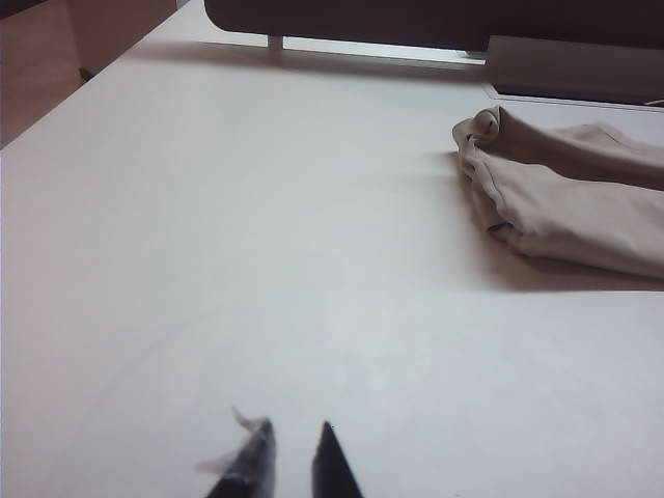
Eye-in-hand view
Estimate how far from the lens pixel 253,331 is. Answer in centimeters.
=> 27.0 centimeters
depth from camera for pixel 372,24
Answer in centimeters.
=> 68.9 centimeters
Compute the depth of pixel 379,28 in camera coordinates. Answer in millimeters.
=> 692 millimeters
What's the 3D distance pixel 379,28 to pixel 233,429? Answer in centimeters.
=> 63.2 centimeters
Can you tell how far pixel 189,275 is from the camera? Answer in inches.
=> 12.0 inches
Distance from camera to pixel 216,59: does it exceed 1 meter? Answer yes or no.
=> no
